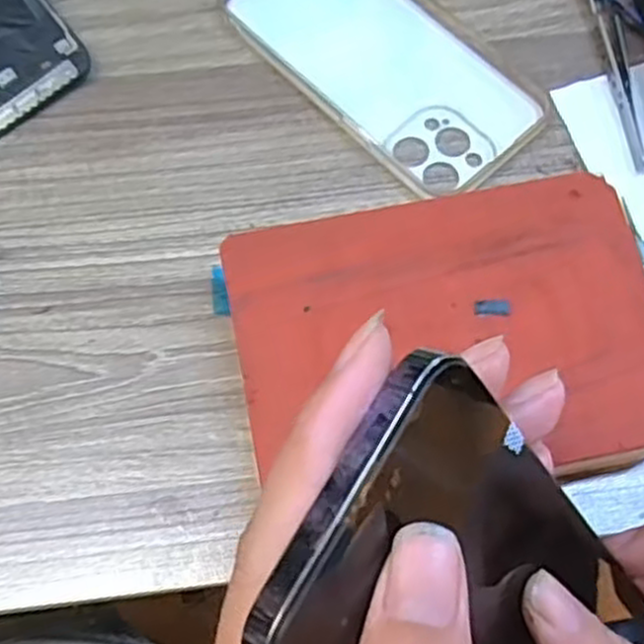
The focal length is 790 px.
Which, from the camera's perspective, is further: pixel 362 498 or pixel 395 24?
pixel 395 24

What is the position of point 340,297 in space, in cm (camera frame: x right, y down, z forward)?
(0.7, -0.9, 30.4)

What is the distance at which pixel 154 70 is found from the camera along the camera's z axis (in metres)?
0.392

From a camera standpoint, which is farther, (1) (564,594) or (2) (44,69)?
(2) (44,69)

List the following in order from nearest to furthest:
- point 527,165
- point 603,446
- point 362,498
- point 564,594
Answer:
point 362,498, point 564,594, point 603,446, point 527,165

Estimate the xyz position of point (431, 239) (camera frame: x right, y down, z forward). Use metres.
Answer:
(0.043, -0.032, 0.312)

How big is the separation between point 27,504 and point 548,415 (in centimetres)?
21.7

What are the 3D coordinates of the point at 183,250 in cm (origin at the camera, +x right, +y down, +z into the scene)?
(-6.2, -3.2, 35.7)

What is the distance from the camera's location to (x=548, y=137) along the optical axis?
0.375 metres

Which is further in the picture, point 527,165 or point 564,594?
point 527,165

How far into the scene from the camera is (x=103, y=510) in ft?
1.034

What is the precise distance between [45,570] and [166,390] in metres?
0.084

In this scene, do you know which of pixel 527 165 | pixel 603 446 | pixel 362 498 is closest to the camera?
pixel 362 498

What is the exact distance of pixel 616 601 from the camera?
10.21 inches

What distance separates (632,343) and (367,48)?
0.193 meters

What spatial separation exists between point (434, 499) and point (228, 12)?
25.8 centimetres

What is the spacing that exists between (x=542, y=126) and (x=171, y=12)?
192 millimetres

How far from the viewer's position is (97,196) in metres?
0.367

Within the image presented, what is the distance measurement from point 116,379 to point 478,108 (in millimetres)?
208

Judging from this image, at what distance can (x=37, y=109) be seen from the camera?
38.0cm

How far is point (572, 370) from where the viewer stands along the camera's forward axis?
0.297 m

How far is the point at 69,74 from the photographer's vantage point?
384 mm

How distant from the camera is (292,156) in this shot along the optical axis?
1.228ft
